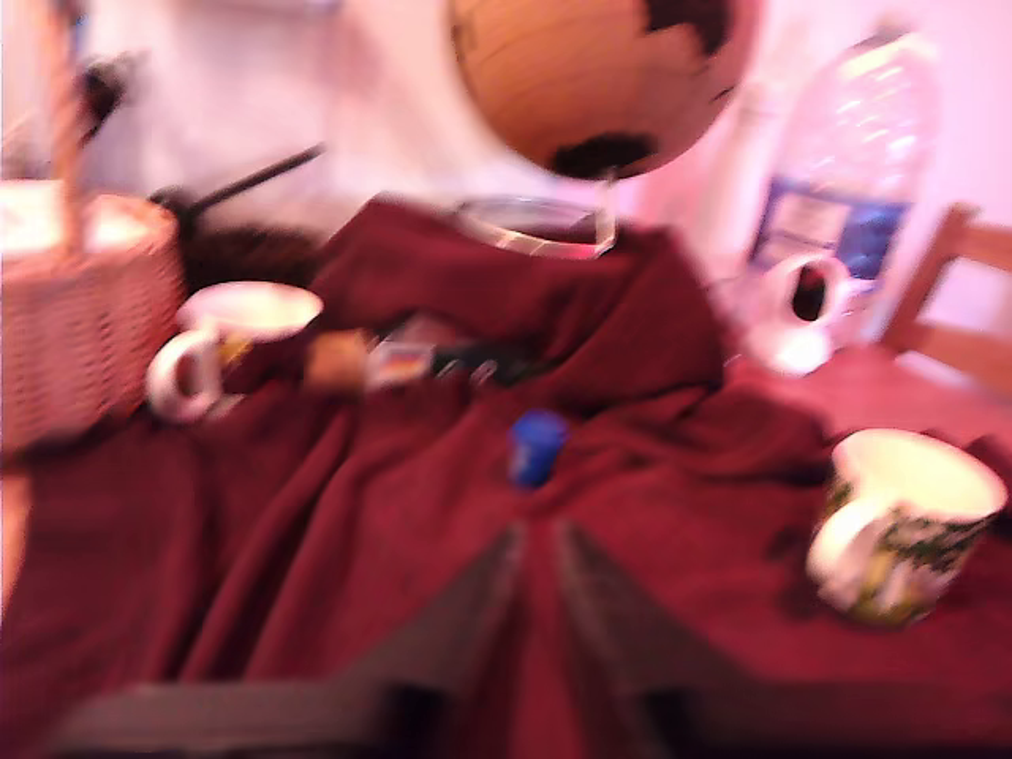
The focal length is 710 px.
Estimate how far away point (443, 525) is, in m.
0.412
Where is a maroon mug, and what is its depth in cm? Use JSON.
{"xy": [212, 340], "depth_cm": 44.5}
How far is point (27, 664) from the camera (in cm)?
29.2
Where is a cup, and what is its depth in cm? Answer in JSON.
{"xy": [903, 522], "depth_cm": 37.4}
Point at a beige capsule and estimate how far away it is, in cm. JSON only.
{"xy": [336, 361], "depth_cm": 51.3}
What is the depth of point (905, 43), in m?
0.705
